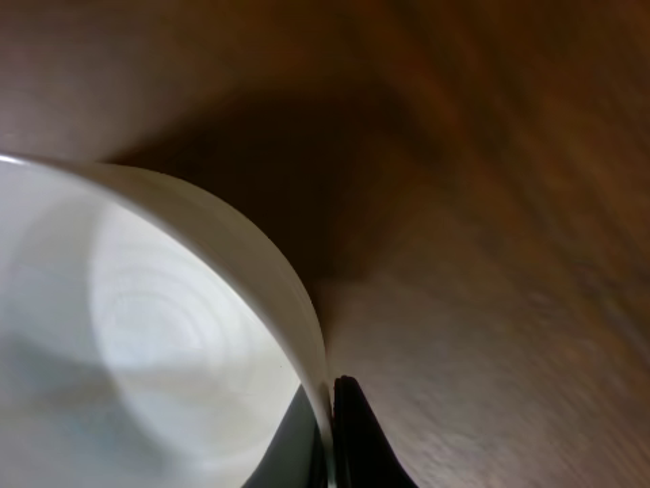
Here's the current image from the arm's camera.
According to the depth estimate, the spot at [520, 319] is eleven centimetres from the camera.
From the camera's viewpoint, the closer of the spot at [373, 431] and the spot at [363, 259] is the spot at [373, 431].
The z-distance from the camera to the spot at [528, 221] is ten centimetres.
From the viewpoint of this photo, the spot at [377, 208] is eleven centimetres away.
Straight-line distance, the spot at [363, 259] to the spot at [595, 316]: six centimetres.
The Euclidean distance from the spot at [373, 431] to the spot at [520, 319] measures six centimetres.
